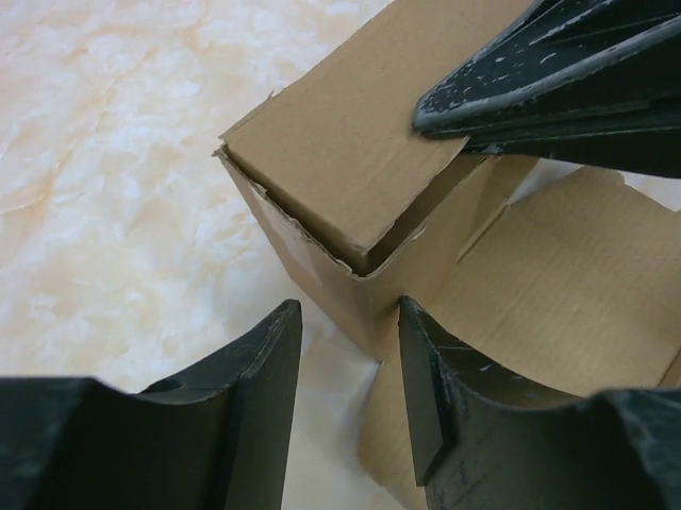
### Please report the distance between the lens and the surface at column 287, row 387.
approximately 114 mm

### Where along the depth axis is the surface at column 417, row 338, counting from the camera?
approximately 105 mm

### How far into the scene is the surface at column 490, row 444, counting from the camera?
approximately 53 mm

### Estimate the camera's range to the surface at column 457, row 22.
approximately 134 mm

### How far off is the surface at column 287, row 387 from the surface at column 547, row 77?
approximately 103 mm

### Estimate depth: the surface at column 547, row 77.
approximately 98 mm

### What's farther from the viewpoint: the surface at column 579, row 383 or the surface at column 241, row 173?
the surface at column 579, row 383

